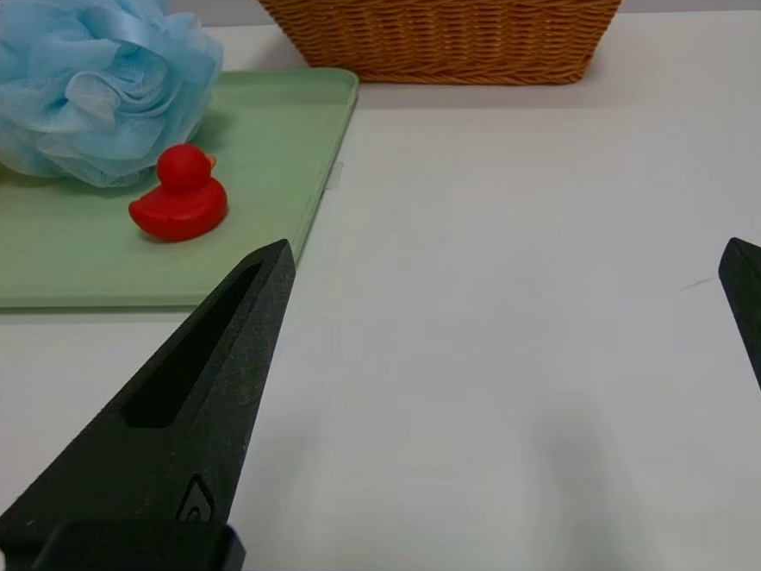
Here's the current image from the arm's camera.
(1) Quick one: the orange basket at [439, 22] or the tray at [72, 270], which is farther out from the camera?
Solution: The orange basket.
